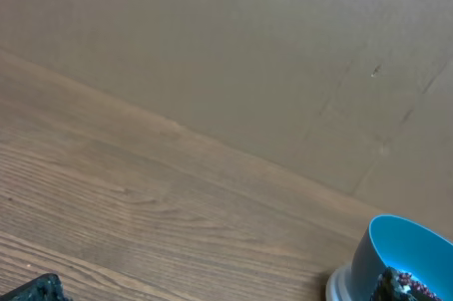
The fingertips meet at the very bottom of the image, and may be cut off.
Straight-line range from the fingertips to the blue bowl @ (399, 245): 369 mm.
